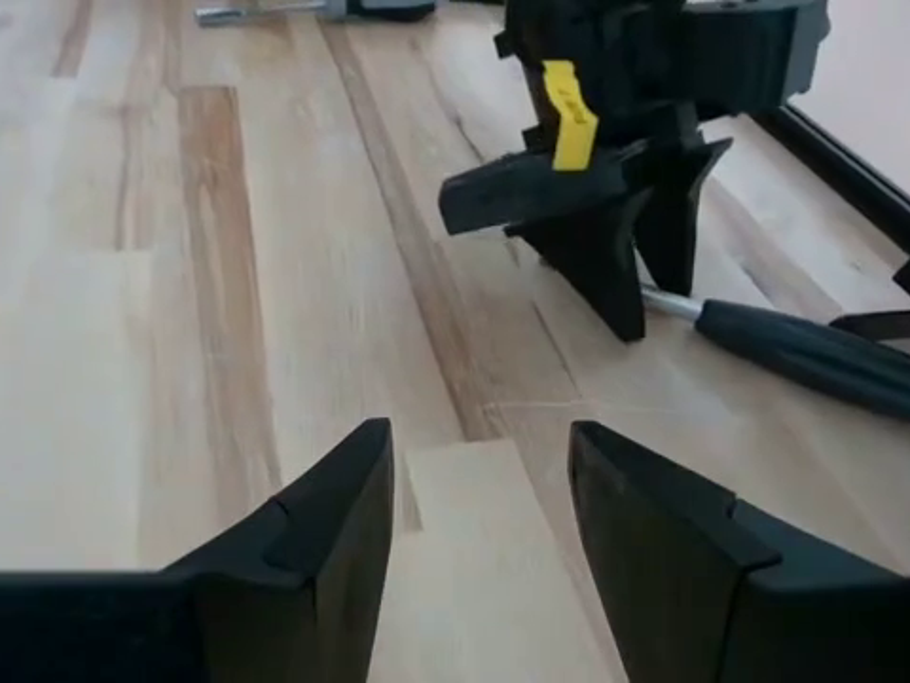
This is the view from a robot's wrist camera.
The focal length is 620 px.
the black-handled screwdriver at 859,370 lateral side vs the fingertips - right
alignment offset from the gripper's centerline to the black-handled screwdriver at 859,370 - right by 17.8 centimetres, then down by 4.8 centimetres
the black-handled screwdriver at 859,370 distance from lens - 26.6 centimetres
